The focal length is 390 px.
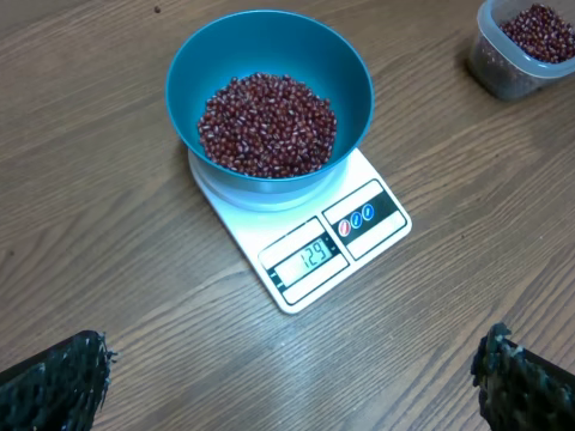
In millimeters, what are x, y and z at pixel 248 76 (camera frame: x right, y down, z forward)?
(-38, -136, 379)

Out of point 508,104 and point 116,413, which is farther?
point 508,104

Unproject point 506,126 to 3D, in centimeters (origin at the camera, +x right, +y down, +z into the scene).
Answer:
(25.4, -10.4, 44.2)

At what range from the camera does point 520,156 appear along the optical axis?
1.408 ft

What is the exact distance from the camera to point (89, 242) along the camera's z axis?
358mm

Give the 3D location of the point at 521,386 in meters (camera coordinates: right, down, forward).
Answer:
(0.049, 0.035, 0.079)

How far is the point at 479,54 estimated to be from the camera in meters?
0.431

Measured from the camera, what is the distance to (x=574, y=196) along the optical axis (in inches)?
16.35

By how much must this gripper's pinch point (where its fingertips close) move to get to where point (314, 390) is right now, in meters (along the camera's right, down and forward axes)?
(0.021, 0.114, 0.231)

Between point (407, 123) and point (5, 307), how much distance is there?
0.428 m

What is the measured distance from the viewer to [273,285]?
338mm

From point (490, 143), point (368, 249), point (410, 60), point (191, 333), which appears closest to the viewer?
point (191, 333)

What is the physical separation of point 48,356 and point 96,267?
0.300 meters

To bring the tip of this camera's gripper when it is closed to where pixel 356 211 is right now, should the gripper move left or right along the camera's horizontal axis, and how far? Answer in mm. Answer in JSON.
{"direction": "right", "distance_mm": 64}

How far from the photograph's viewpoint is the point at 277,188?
304 millimetres

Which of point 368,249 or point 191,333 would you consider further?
point 368,249

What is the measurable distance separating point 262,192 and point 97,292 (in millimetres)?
172

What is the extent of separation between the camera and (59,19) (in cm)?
45.1

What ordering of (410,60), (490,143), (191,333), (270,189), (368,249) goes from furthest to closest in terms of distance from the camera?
1. (410,60)
2. (490,143)
3. (368,249)
4. (191,333)
5. (270,189)

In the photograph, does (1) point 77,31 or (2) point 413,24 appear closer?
(1) point 77,31

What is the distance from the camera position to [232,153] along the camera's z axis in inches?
13.52

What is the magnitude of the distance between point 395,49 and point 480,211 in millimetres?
223

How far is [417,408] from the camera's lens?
327 mm

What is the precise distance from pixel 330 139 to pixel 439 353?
0.716 feet

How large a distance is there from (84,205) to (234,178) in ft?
0.570

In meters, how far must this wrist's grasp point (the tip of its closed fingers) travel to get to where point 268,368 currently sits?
0.254

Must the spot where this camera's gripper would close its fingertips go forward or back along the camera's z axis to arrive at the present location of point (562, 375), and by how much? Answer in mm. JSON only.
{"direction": "back", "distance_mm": 25}
